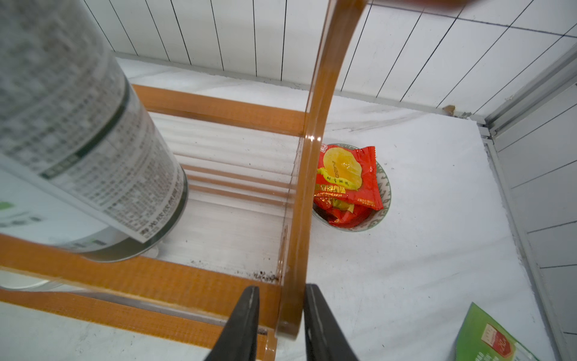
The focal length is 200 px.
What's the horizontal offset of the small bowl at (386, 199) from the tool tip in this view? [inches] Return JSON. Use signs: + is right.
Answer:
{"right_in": 5.4}
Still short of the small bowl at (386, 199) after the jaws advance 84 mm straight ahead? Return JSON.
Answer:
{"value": true}
